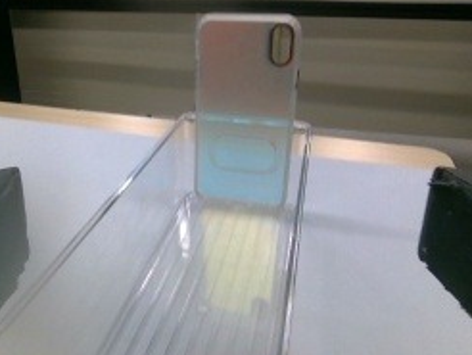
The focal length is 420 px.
How wide does the hand have to open to take the phone case, in mm? No need to be exact.
73 millimeters
Which has the lower depth value, the phone case or the tray?
The tray
Need to know how long the phone case is before moving on. (Unit: mm) No need to be exact.
144 millimeters
